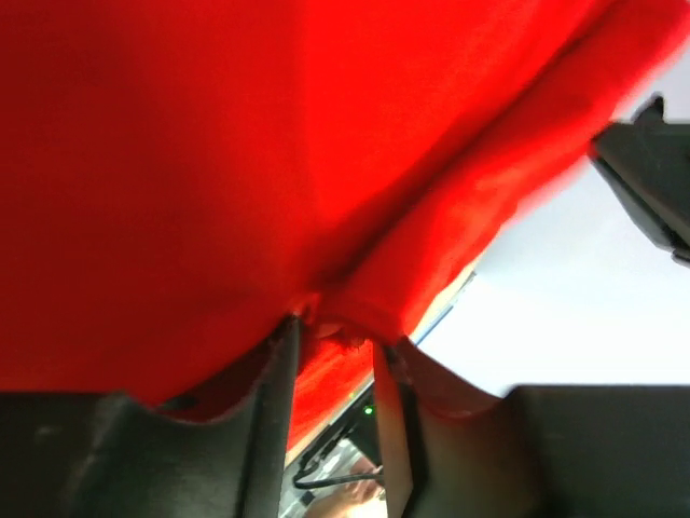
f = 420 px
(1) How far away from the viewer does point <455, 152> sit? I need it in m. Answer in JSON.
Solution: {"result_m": 0.14}
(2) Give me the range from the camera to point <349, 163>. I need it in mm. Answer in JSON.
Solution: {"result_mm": 102}
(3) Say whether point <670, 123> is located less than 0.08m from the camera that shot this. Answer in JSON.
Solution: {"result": false}
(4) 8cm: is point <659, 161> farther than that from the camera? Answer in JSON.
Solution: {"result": true}
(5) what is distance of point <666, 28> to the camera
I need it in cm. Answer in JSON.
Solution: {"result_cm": 14}
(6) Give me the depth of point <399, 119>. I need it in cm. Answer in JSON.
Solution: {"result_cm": 11}
